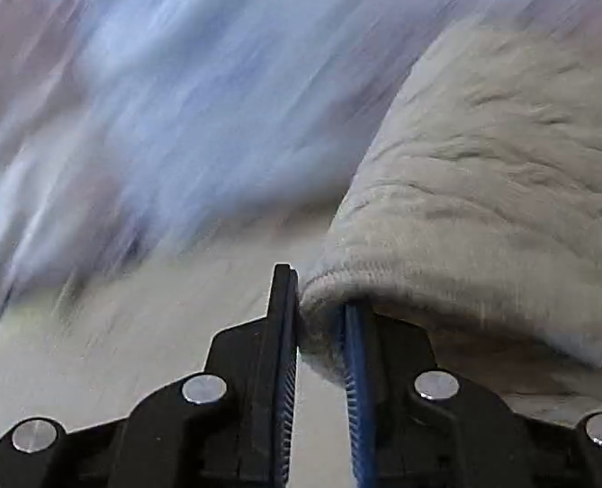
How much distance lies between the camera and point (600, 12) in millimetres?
201

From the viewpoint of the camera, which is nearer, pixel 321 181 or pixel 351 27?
pixel 351 27

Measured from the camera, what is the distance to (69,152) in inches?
14.63

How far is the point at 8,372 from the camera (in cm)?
40.4

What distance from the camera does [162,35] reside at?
0.916 ft

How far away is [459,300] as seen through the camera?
101mm

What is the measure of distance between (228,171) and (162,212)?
79 millimetres

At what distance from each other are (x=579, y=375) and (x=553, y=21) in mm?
168

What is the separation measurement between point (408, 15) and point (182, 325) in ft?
0.709

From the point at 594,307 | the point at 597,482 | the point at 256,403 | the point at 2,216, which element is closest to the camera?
the point at 597,482

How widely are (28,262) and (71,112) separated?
0.138 m

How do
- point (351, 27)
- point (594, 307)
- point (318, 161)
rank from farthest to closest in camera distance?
1. point (318, 161)
2. point (351, 27)
3. point (594, 307)

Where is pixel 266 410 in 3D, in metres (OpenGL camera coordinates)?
(-0.005, -0.025, -0.080)

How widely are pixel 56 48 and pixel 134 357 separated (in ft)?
0.707

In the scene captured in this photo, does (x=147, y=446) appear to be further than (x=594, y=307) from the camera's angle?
No

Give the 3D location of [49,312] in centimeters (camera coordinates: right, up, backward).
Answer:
(-20.4, -6.2, -42.1)

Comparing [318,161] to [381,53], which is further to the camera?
[318,161]

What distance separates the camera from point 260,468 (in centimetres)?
7.0

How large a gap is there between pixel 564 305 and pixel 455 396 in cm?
4.3

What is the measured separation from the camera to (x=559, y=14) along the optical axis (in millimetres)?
207

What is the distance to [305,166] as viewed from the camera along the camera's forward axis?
29.4 centimetres

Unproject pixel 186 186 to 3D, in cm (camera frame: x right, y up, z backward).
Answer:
(-6.9, 3.4, -33.1)

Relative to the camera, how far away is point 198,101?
29.4 centimetres
